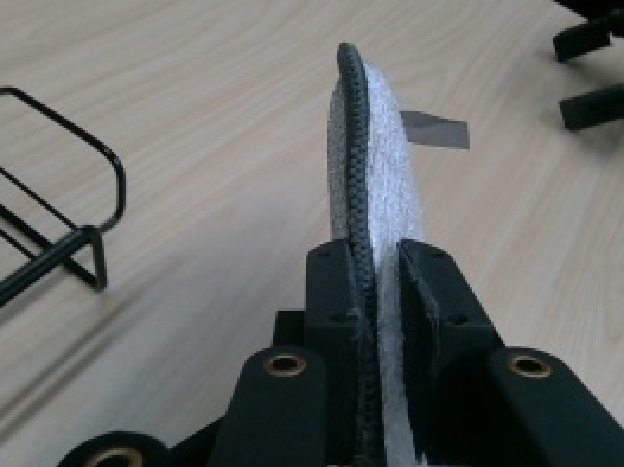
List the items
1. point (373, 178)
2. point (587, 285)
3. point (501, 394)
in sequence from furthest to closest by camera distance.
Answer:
point (587, 285)
point (373, 178)
point (501, 394)

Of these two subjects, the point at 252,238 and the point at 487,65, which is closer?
the point at 252,238

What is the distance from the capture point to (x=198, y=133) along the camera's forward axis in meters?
0.28

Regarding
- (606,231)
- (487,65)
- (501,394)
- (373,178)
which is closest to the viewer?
(501,394)

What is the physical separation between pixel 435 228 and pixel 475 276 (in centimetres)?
3.3

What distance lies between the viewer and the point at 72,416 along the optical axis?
18.1 cm

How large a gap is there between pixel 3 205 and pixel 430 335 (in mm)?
211

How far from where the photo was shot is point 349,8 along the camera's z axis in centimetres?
40.2

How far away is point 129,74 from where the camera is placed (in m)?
0.30

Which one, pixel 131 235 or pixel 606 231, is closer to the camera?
pixel 131 235

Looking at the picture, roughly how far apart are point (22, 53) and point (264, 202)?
16.1cm

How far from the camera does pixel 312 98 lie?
0.32 metres

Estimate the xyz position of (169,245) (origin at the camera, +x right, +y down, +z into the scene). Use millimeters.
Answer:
(-63, 5, 233)

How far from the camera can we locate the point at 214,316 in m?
0.22

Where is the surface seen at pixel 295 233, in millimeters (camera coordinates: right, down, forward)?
(-8, 0, 252)

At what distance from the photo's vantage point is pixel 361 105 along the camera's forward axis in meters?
0.13

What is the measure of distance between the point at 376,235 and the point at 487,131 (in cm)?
26.6

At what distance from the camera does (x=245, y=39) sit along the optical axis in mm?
344

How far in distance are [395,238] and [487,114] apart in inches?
10.80

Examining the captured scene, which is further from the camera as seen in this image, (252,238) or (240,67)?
(240,67)

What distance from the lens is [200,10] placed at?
1.153 feet

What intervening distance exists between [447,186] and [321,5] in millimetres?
186

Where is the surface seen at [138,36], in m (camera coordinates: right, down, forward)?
(-0.105, -0.120, 0.320)
